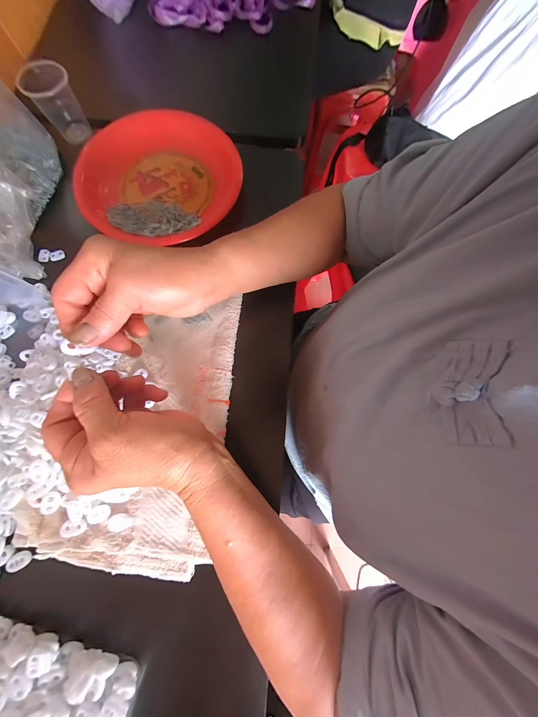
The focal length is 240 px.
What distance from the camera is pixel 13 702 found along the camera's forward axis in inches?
8.06

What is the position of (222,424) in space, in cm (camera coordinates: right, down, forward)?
(-5.3, 7.6, 27.0)

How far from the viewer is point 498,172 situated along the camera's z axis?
15.9cm

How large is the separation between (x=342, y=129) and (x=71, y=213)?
1.40 meters

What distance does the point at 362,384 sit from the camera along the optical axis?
223 millimetres

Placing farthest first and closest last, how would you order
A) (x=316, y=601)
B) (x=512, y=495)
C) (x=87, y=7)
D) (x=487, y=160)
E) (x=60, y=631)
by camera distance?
(x=87, y=7) > (x=60, y=631) > (x=316, y=601) > (x=487, y=160) > (x=512, y=495)

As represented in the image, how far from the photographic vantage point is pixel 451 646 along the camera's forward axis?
0.14 metres

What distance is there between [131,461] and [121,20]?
0.77 metres

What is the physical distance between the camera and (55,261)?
32.5cm

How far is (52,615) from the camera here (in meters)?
0.24

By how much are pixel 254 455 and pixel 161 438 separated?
30.0 centimetres

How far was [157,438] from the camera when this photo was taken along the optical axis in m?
0.17

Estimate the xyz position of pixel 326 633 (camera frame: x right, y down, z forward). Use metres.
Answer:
(0.046, 0.217, 0.185)

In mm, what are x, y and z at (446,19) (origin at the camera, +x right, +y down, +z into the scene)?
(758, -1453, 1006)

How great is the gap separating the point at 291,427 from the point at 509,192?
0.35 m

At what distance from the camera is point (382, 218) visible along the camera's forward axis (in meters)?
0.23

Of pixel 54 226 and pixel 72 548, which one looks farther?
pixel 54 226

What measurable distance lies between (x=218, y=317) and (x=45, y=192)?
31.9 cm

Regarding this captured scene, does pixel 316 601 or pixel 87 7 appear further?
pixel 87 7

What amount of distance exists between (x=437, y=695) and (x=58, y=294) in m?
0.36

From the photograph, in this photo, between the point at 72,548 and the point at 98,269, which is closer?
the point at 98,269

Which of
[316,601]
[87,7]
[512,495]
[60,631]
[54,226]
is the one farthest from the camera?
[87,7]

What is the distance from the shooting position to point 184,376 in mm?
287
